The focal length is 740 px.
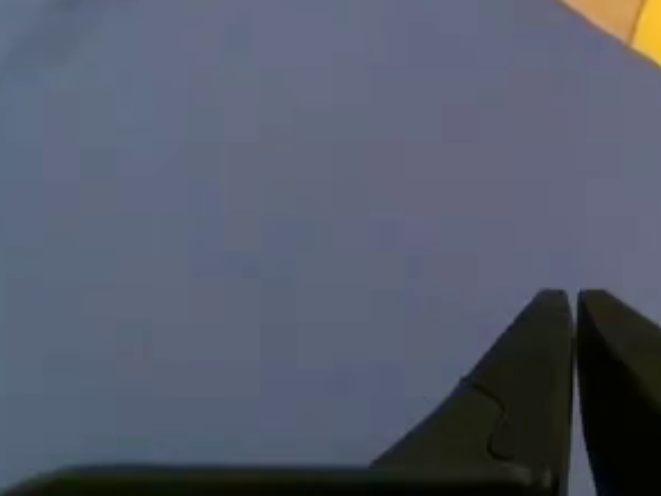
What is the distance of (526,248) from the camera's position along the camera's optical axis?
0.163m

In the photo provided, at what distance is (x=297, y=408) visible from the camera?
0.155m

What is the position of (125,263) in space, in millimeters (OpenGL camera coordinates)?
(-40, -3, -160)

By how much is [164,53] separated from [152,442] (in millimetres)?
81

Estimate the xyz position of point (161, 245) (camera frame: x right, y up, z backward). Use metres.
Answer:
(-0.033, 0.001, -0.161)

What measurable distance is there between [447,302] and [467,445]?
0.101 m

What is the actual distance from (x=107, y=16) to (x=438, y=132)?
76 millimetres

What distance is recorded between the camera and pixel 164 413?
0.506 feet

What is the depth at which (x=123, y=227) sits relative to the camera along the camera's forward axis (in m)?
0.161

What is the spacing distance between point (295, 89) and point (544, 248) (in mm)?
67

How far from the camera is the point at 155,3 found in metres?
0.170

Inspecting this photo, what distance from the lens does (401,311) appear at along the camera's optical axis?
0.523ft

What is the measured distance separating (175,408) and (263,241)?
0.121ft

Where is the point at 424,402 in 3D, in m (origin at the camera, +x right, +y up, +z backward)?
(0.020, -0.032, -0.156)

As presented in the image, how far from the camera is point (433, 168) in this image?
0.165 meters

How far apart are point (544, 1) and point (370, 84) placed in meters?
0.051

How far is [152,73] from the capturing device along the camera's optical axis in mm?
167

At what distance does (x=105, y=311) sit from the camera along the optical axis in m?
0.158
